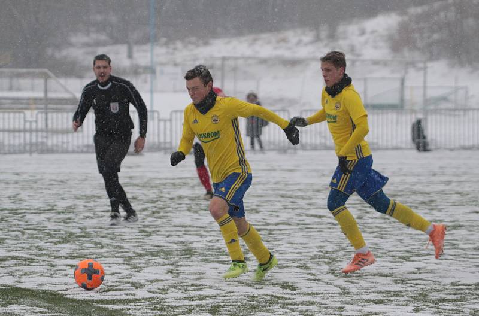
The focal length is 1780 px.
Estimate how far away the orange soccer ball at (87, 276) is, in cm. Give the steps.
Opposite edges: (89, 258), (89, 290)
True size: about 21.7 cm
Apparent size = 290 - 258 = 32 px
Distance = focal length * true size / apparent size = 1780 * 21.7 / 32 = 1207.1 cm
